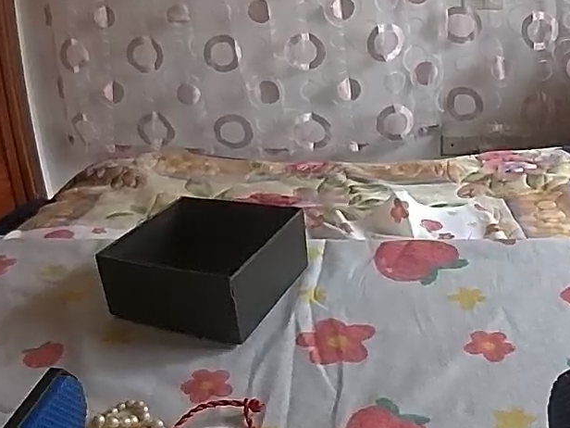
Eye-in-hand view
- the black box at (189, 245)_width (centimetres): 16
